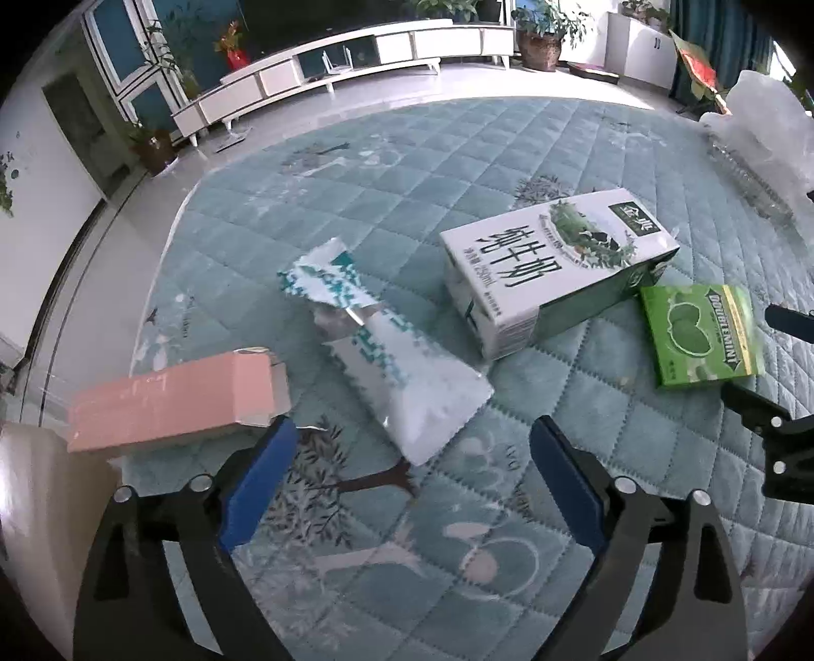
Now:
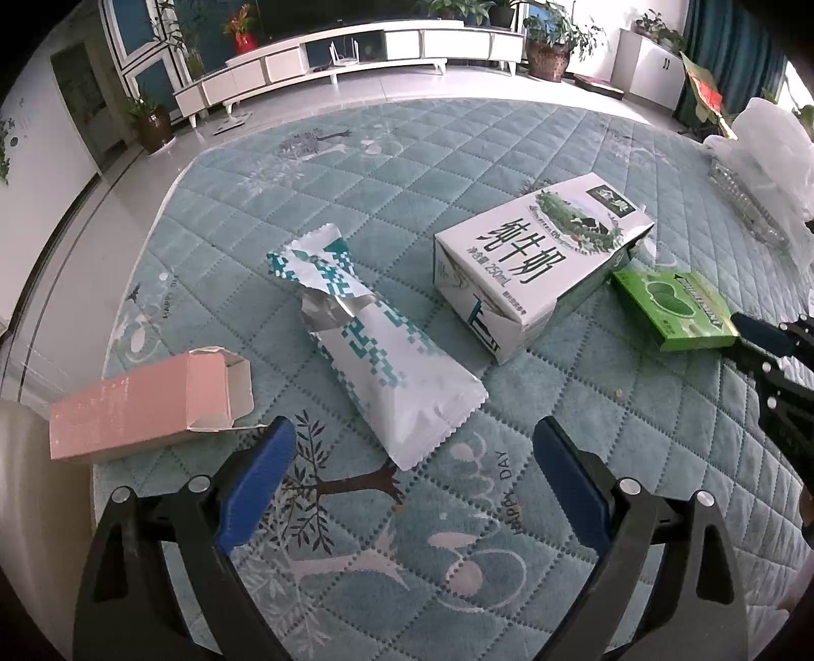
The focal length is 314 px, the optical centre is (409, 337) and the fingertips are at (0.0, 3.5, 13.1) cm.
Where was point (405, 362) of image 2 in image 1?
[412, 365]
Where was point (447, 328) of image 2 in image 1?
[452, 329]
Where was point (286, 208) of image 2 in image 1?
[292, 224]
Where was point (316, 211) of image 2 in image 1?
[321, 225]
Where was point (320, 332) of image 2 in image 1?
[332, 342]
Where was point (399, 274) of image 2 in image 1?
[404, 281]
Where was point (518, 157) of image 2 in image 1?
[514, 155]
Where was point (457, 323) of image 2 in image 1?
[461, 323]
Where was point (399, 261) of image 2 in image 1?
[404, 269]
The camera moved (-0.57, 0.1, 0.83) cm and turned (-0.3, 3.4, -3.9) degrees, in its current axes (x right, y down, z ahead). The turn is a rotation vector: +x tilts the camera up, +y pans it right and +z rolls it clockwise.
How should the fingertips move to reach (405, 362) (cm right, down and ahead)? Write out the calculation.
Match in image 1: (412, 365)
Lens distortion: too large to triangulate
Depth by eye ≈ 12.5 cm
Right of the camera = (x − centre x) × depth / focal length = (405 − 409) × 12.5 / 314 = -0.2 cm
Down from the camera = (y − centre y) × depth / focal length = (362 − 337) × 12.5 / 314 = 1.0 cm
Offset = (right, down, depth) − fingertips = (-0.2, 1.0, 12.5) − (0.0, 3.5, 13.1) = (-0.2, -2.5, -0.6) cm
Between the fingers? no
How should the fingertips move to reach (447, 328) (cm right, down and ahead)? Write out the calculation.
Match in image 1: (452, 329)
Lens distortion: small
Without the rotation = (452, 329) rotated by (0.3, -3.4, 3.9) degrees = (434, 330)
Parallax in x = 434 − 447 = -13 px
Pixels from centre = 434 − 409 = 25 px
Depth = (focal length × move right − pixels from centre × move ahead) / parallax = (314 × (-0.57) − 25 × 0.83) / (-13) = (-178.98 − 20.75) / (-13) = -199.73 / (-13) = 15.4 cm
Right of the camera = (x − centre x) × depth / focal length = (447 − 409) × 15.4 / 314 = 1.9 cm
Down from the camera = (y − centre y) × depth / focal length = (328 − 337) × 15.4 / 314 = -0.4 cm
Offset = (right, down, depth) − fingertips = (1.9, -0.4, 15.4) − (0.0, 3.5, 13.1) = (1.9, -3.9, 2.3) cm
Between the fingers? no
